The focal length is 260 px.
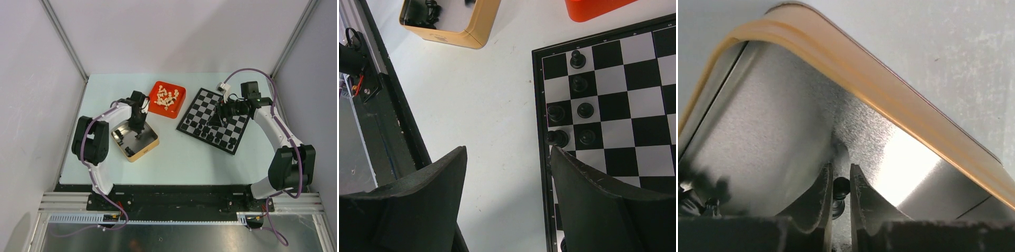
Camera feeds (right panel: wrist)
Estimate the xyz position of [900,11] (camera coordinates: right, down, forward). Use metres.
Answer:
(0.025, -0.054, 0.123)

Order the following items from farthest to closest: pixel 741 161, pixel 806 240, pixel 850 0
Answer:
pixel 741 161, pixel 850 0, pixel 806 240

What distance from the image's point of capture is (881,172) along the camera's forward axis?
170mm

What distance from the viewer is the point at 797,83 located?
138mm

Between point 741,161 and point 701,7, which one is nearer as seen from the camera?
point 701,7

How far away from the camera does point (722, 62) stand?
0.411ft

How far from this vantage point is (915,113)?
0.11 meters

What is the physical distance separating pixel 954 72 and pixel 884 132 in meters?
0.05

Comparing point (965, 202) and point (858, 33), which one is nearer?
point (858, 33)

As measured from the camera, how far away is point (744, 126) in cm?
15.1

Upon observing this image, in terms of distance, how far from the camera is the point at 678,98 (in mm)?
145

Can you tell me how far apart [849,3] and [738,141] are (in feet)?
0.33

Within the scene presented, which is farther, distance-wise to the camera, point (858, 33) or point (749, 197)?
point (749, 197)

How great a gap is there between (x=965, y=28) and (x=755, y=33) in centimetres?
10.2

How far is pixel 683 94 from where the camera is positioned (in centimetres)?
14.4

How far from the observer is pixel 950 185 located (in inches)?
6.92

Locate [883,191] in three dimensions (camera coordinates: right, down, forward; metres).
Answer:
(0.026, 0.045, 0.179)

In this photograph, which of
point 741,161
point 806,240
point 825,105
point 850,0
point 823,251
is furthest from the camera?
point 741,161

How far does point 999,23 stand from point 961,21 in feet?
0.06

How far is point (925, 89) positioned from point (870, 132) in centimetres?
3.9

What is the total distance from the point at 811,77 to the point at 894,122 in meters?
0.06

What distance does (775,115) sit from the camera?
0.486 feet

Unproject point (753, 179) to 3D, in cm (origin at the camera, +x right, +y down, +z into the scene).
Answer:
(-6.1, 3.6, 17.3)
